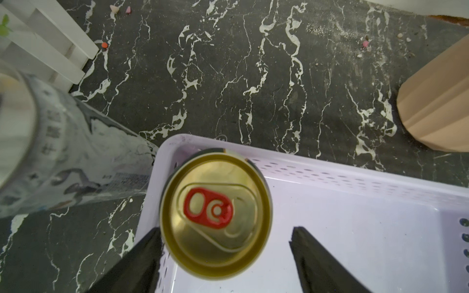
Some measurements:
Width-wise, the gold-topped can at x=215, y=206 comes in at 5.7 centimeters.
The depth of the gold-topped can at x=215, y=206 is 8.3 centimeters.
